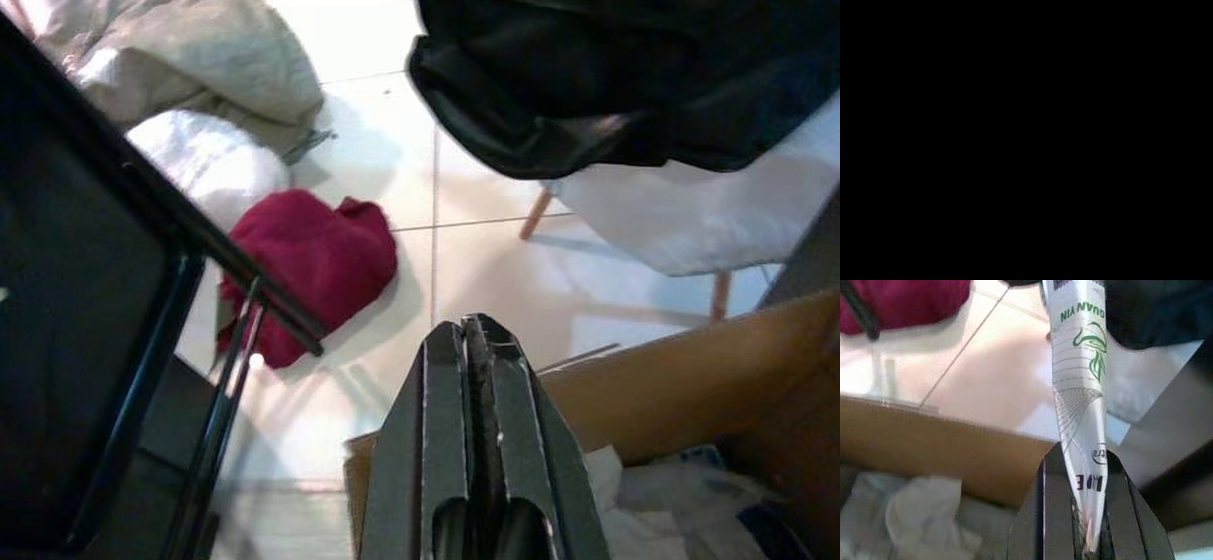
### Give me the range from the camera to the spot at pixel (x=1020, y=390).
[A] 297 centimetres
[B] 160 centimetres
[C] 86 centimetres
C

### How far is the flattened white printed wrapper at (x=1079, y=332) from me, looking through this camera?
[A] 9 centimetres
[B] 5 centimetres
A

### Compare the depth of the spot at pixel (x=955, y=517) and the spot at pixel (x=1072, y=463); which is closer to the camera?
[A] the spot at pixel (x=955, y=517)
[B] the spot at pixel (x=1072, y=463)
B

### Distance of the spot at pixel (x=1069, y=386) from the lens?
[A] 5 centimetres
[B] 14 centimetres
[C] 8 centimetres
C

### Straight-line distance, the flattened white printed wrapper at (x=1079, y=332) to the spot at pixel (x=1020, y=390)?
[A] 38 centimetres
[B] 161 centimetres
[C] 334 centimetres
[D] 78 centimetres
D

